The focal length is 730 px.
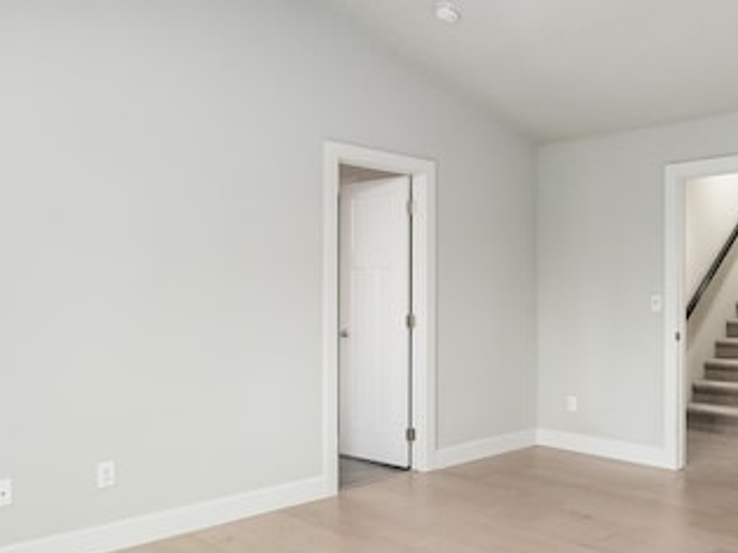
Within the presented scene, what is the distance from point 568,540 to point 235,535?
5.62 feet

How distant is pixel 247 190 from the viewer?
4.24m

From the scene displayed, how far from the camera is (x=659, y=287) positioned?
194 inches

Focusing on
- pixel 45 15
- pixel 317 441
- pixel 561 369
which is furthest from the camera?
pixel 561 369

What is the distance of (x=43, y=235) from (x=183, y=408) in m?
1.08

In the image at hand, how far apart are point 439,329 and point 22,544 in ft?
8.82

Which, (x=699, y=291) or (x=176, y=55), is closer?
(x=176, y=55)

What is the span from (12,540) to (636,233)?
4118mm

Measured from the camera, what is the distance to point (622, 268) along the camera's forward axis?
5184 mm

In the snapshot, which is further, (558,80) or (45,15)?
(558,80)

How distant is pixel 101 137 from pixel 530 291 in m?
3.30

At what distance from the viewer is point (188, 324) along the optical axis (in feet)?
13.2

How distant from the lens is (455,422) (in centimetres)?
520

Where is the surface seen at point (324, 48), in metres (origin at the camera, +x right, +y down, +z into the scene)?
(-0.24, -1.37, 4.54)

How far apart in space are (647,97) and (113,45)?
3.11 meters

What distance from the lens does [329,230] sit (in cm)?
451

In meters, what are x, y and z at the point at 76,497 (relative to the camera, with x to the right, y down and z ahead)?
(-1.34, 1.05, 3.70)

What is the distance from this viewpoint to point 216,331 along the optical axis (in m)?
4.13

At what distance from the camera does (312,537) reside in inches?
149

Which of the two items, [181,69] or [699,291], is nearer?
[181,69]

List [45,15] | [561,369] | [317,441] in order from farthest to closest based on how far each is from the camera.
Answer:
1. [561,369]
2. [317,441]
3. [45,15]

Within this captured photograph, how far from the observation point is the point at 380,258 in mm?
5298

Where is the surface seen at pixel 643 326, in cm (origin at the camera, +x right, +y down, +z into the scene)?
(201, 37, 504)
